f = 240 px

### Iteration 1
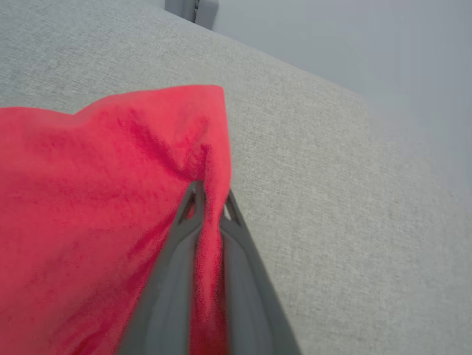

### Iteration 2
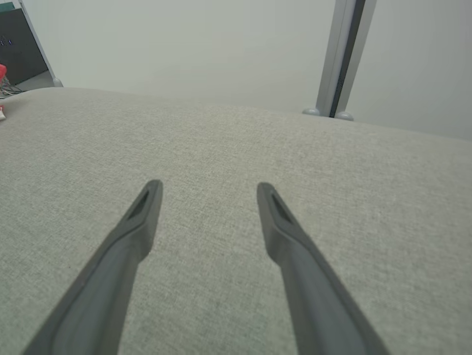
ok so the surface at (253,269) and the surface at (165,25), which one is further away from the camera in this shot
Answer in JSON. {"result": "surface at (165,25)"}
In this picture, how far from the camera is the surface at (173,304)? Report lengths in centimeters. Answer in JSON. {"result_cm": 12.5}
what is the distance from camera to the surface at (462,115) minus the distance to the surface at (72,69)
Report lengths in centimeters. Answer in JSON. {"result_cm": -34.1}
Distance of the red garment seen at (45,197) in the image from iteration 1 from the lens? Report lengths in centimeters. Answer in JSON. {"result_cm": 11.4}
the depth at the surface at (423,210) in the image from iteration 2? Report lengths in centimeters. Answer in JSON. {"result_cm": 17.5}
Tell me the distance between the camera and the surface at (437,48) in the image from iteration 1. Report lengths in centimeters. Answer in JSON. {"result_cm": 44.1}
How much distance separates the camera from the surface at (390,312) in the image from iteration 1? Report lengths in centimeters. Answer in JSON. {"result_cm": 18.6}
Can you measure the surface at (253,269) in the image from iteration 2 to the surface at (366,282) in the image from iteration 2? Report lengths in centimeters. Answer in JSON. {"result_cm": 6.0}
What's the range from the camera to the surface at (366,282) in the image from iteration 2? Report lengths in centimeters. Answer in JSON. {"result_cm": 13.5}
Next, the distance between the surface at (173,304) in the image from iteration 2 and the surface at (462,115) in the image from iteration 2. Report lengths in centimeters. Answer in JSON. {"result_cm": 60.7}
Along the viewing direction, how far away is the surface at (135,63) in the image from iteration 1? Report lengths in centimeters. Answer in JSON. {"result_cm": 19.0}
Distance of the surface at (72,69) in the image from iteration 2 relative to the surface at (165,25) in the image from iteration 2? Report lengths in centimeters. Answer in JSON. {"result_cm": 48.6}
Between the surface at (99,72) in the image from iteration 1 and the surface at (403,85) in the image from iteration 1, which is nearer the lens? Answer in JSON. {"result": "surface at (99,72) in the image from iteration 1"}
